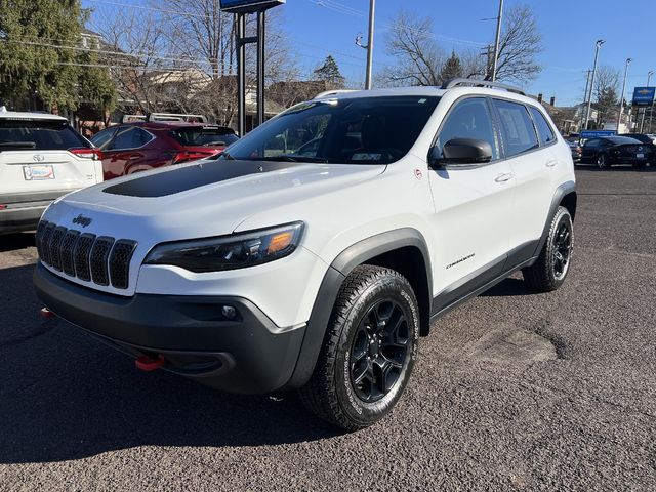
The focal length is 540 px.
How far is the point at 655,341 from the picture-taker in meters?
3.96

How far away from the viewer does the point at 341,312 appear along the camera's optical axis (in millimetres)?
2498

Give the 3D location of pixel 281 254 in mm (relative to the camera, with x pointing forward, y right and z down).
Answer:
(2264, -197, 37)

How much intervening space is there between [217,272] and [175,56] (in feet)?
104

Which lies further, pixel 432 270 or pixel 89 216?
pixel 432 270

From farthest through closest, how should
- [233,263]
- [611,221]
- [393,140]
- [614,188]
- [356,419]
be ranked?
[614,188], [611,221], [393,140], [356,419], [233,263]

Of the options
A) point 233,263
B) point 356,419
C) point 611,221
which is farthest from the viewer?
point 611,221

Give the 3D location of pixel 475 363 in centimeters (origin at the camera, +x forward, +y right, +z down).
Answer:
(358, 98, 78)

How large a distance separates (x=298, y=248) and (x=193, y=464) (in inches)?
45.9

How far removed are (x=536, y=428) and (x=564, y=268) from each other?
113 inches

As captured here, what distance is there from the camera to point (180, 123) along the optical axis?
9.06 m

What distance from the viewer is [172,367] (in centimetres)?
239

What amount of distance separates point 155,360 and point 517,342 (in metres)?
2.67

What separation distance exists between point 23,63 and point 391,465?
2953cm

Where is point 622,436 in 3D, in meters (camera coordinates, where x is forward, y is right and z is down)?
(2.73, 1.50, 0.97)

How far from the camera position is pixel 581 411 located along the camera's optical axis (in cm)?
298

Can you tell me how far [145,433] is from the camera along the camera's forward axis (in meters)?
2.79

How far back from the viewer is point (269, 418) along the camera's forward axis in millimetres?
2922

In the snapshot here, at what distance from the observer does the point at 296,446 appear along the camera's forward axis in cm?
267

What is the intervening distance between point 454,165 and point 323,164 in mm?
796

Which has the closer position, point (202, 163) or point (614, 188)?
point (202, 163)

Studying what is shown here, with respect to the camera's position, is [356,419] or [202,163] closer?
[356,419]

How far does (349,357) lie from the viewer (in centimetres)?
258
